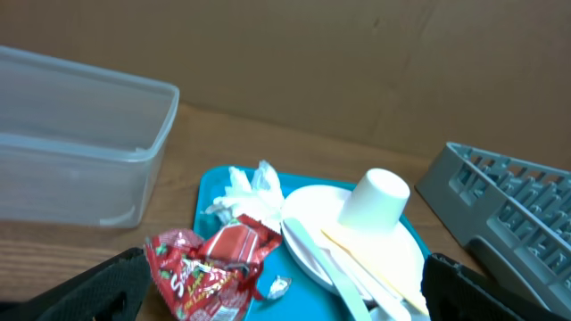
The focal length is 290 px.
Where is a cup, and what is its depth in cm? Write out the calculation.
Location: (373, 206)
Edge pixels: (361, 231), (391, 172)
Size in the image = √((391 − 361)² + (231 − 172)²) = 66 px
Actual size ≈ 8.3 cm
Distance from the camera = focal length × actual size / size in the image = 290 × 8.3 / 66 = 36.5 cm
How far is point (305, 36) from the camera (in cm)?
54.3
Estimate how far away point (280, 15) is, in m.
0.518
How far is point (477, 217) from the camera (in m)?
0.435
